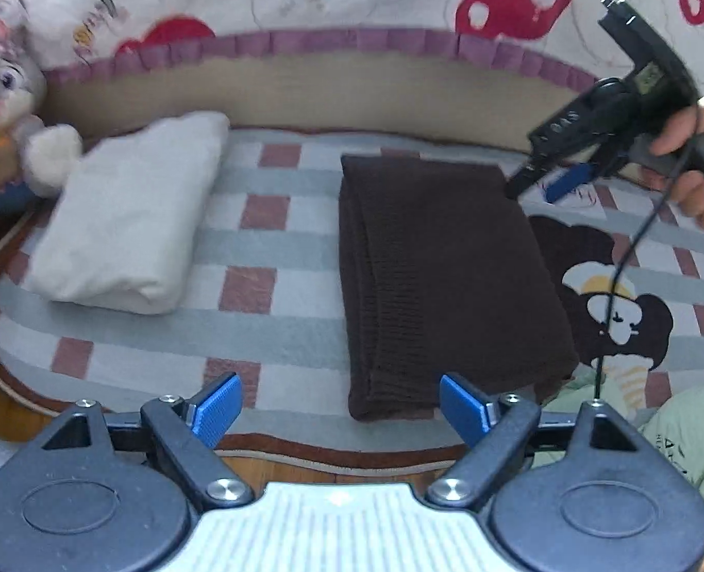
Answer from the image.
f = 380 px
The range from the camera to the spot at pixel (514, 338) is 450 millimeters.
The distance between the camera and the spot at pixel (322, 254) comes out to 543 millimeters.
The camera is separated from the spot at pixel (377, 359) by 440 millimeters.
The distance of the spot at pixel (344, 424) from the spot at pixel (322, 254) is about 237 millimeters.
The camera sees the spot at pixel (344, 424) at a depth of 425 millimeters.
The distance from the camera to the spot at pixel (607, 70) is 461 millimeters.
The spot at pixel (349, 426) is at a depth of 424 millimeters.
